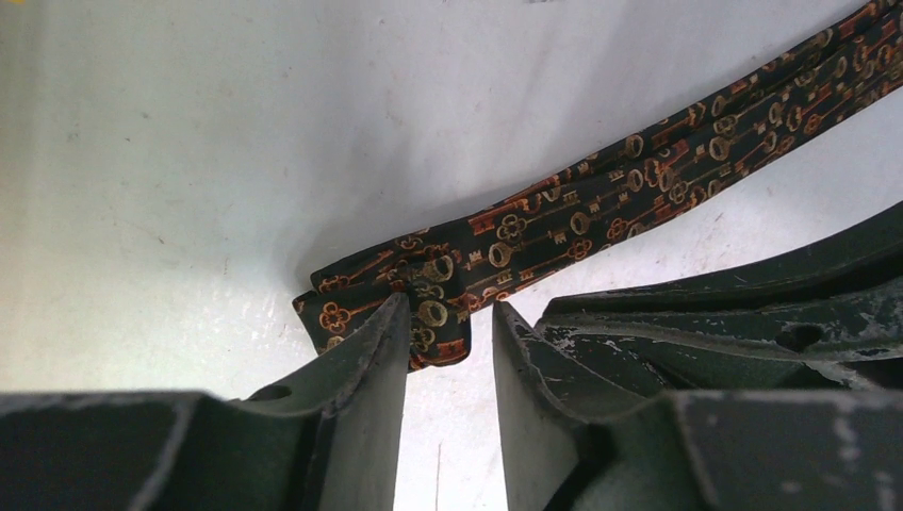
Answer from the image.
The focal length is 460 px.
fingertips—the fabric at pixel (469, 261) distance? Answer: roughly 3 cm
